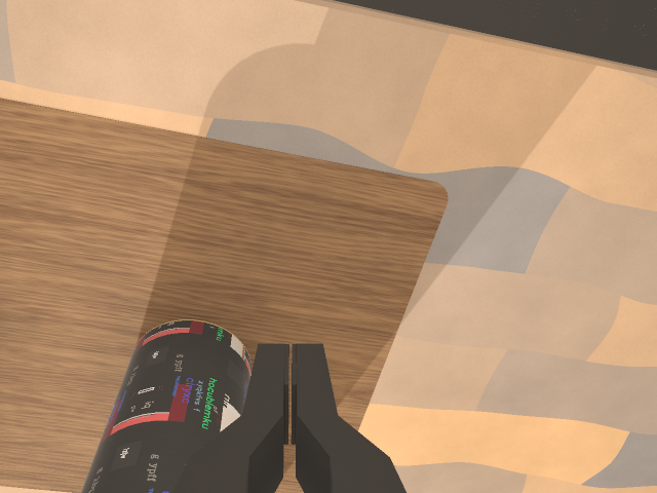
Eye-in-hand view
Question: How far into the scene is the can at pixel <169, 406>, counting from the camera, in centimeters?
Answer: Maybe 20.5 cm.

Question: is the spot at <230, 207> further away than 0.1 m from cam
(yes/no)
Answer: Yes

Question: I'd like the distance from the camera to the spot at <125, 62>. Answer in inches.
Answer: It's about 7.7 in away.

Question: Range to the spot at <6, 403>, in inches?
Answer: About 11.0 in from the camera.

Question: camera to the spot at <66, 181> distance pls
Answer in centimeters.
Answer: That's 21.7 cm.

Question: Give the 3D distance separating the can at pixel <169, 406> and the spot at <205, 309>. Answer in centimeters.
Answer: Roughly 6.4 cm in a straight line.

